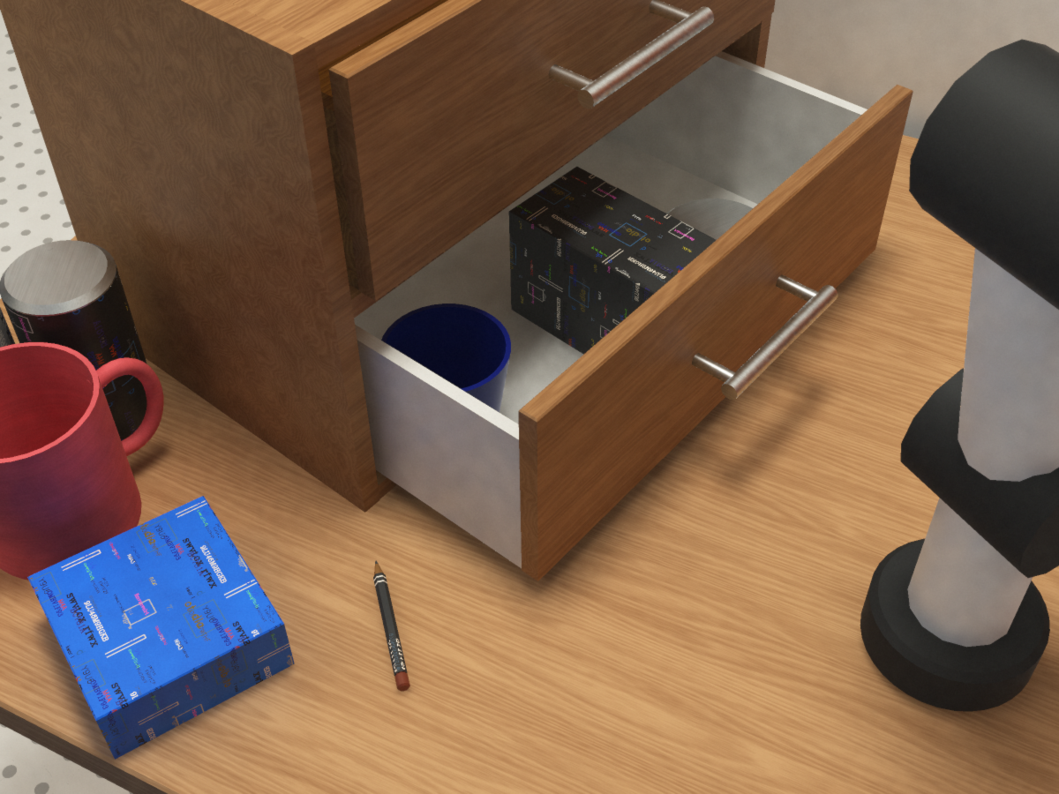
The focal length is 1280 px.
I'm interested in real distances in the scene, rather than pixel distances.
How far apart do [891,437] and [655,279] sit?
18.7 centimetres

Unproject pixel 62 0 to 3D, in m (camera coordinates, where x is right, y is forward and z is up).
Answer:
(-0.239, 0.653, 0.203)

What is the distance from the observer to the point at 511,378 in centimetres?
82.4

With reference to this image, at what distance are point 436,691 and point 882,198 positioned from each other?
17.90 inches

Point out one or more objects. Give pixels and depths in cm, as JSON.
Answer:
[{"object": "box", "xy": [591, 256], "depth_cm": 77.6}]

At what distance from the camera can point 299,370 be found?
0.717 m

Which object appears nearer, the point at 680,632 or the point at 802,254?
the point at 680,632

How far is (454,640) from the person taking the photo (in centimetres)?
70.4

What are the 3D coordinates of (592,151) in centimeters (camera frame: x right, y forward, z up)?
(4.9, 99.9, 19.3)

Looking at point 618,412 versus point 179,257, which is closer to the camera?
point 618,412

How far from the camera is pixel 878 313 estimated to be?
2.914 feet

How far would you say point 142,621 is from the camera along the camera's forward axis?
0.667 metres

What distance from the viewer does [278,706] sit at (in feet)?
2.219

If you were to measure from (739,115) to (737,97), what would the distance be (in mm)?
14

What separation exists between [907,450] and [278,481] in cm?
38.1

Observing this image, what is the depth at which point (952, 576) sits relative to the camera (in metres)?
0.629

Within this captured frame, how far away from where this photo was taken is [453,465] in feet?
2.316
